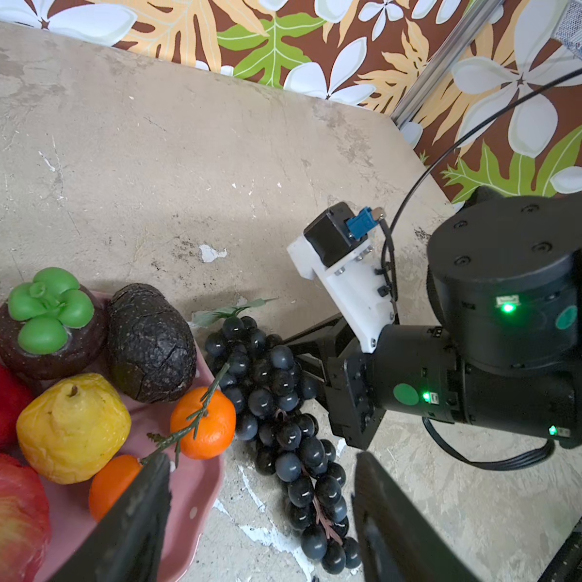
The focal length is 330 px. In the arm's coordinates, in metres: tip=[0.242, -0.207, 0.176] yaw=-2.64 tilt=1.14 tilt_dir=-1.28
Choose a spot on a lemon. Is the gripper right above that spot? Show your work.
Lemon: pixel (75, 423)
Spot straight below the gripper: (159, 511)
Offset right in the picture ~ -0.059 m
Offset up in the picture ~ 0.031 m
Picture right, in the arm's axes = (cos(yaw), sin(yaw)) = (cos(-2.64), sin(-2.64)) = (-0.877, -0.481)
Picture up, in the arm's axes = (-sin(yaw), cos(yaw)) = (0.481, -0.877)
Move = offset right * picture right + offset up * picture up = -0.059 * (-0.877, -0.481) + 0.031 * (0.481, -0.877) = (0.067, 0.001) m
Goal = tip + move = (0.242, -0.207) + (0.067, 0.001) = (0.309, -0.206) m
Distance to move = sqrt(0.067**2 + 0.001**2) = 0.067 m
Lined up (within 0.02 m)? 0.067 >= 0.02, so no
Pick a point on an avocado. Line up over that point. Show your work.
Avocado: pixel (150, 340)
Spot straight below the gripper: (159, 511)
Offset right in the picture ~ -0.032 m
Offset up in the picture ~ 0.079 m
Picture right, in the arm's axes = (cos(yaw), sin(yaw)) = (cos(-2.64), sin(-2.64)) = (-0.877, -0.481)
Picture up, in the arm's axes = (-sin(yaw), cos(yaw)) = (0.481, -0.877)
Move = offset right * picture right + offset up * picture up = -0.032 * (-0.877, -0.481) + 0.079 * (0.481, -0.877) = (0.066, -0.054) m
Goal = tip + move = (0.242, -0.207) + (0.066, -0.054) = (0.308, -0.261) m
Distance to move = sqrt(0.066**2 + (-0.054)**2) = 0.085 m
Lined up already (within 0.02 m)? 0.085 >= 0.02, so no
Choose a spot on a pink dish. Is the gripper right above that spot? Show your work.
Pink dish: pixel (198, 476)
Spot straight below the gripper: (159, 511)
Offset right in the picture ~ 0.022 m
Offset up in the picture ~ 0.020 m
Picture right, in the arm's axes = (cos(yaw), sin(yaw)) = (cos(-2.64), sin(-2.64)) = (-0.877, -0.481)
Picture up, in the arm's axes = (-sin(yaw), cos(yaw)) = (0.481, -0.877)
Move = offset right * picture right + offset up * picture up = 0.022 * (-0.877, -0.481) + 0.020 * (0.481, -0.877) = (-0.010, -0.028) m
Goal = tip + move = (0.242, -0.207) + (-0.010, -0.028) = (0.232, -0.235) m
Distance to move = sqrt((-0.010)**2 + (-0.028)**2) = 0.030 m
Lined up (within 0.02 m)? 0.030 >= 0.02, so no
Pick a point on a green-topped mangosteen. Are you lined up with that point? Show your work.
Green-topped mangosteen: pixel (49, 322)
Spot straight below the gripper: (159, 511)
Offset right in the picture ~ -0.087 m
Offset up in the picture ~ 0.077 m
Picture right, in the arm's axes = (cos(yaw), sin(yaw)) = (cos(-2.64), sin(-2.64)) = (-0.877, -0.481)
Picture up, in the arm's axes = (-sin(yaw), cos(yaw)) = (0.481, -0.877)
Move = offset right * picture right + offset up * picture up = -0.087 * (-0.877, -0.481) + 0.077 * (0.481, -0.877) = (0.113, -0.026) m
Goal = tip + move = (0.242, -0.207) + (0.113, -0.026) = (0.355, -0.233) m
Distance to move = sqrt(0.113**2 + (-0.026)**2) = 0.116 m
Lined up (within 0.02 m)? 0.116 >= 0.02, so no
